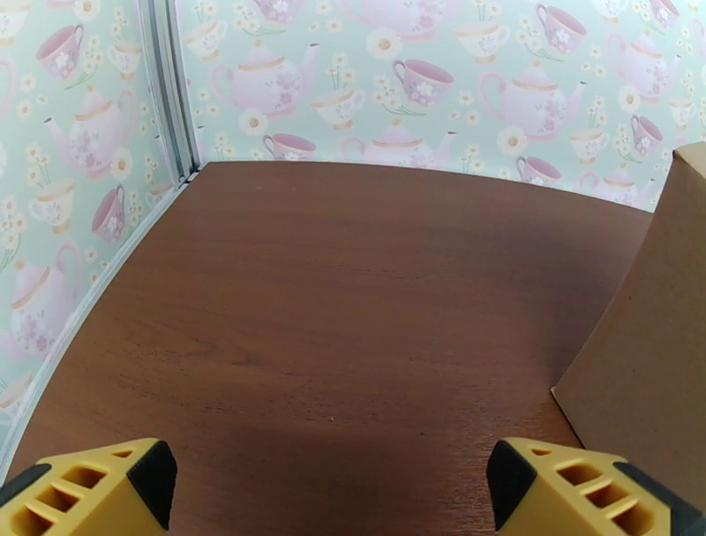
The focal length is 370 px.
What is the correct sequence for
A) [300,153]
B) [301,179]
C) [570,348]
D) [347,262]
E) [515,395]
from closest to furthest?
[515,395]
[570,348]
[347,262]
[301,179]
[300,153]

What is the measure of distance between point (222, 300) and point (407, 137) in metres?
0.295

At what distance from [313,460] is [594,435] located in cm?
15.9

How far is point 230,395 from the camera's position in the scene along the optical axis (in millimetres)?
204

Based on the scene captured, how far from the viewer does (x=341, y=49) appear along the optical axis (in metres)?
0.357

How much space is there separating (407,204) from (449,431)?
0.223m

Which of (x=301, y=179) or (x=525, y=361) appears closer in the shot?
(x=525, y=361)

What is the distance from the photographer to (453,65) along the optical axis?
1.136ft

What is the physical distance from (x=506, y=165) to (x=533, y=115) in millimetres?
78

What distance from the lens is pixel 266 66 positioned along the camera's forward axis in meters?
0.381

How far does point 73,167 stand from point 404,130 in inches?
14.58

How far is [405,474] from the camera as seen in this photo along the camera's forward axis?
0.545ft

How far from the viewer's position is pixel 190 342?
0.233m

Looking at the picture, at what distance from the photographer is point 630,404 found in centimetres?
12.5

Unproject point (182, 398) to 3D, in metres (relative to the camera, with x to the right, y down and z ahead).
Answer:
(-0.091, 0.072, 0.202)

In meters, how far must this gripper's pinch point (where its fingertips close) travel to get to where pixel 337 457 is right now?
0.096

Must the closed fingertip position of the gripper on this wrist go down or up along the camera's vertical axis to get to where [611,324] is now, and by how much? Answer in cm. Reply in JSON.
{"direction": "up", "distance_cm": 2.6}

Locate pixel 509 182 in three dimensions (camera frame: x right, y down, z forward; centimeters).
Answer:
(20.0, -10.9, 38.0)

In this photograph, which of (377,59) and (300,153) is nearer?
(377,59)

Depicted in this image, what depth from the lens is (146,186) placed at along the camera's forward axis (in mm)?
415

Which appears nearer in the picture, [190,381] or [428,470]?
[428,470]

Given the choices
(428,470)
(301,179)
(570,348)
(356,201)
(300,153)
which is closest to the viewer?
(428,470)

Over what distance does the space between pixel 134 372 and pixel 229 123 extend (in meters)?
0.345

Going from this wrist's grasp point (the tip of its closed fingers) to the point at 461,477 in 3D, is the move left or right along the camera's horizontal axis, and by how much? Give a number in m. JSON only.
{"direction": "right", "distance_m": 0.063}

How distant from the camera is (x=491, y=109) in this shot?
37.1 cm

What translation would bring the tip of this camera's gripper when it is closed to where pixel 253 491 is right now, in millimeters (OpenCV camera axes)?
(-43, 59, 71)

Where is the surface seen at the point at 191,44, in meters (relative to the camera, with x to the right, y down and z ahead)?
(-0.178, -0.290, 0.366)
